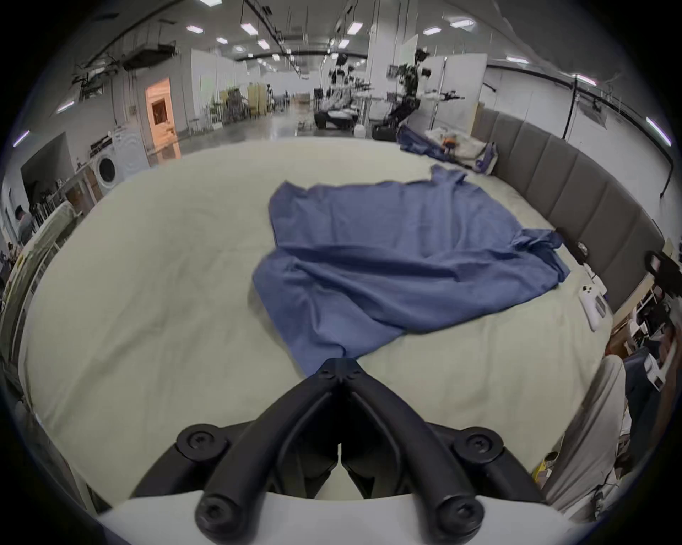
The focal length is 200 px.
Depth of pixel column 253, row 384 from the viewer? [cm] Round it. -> 14
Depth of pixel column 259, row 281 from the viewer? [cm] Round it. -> 20
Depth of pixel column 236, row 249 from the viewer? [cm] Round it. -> 25
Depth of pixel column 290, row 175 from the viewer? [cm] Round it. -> 43
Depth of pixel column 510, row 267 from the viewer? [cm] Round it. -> 28
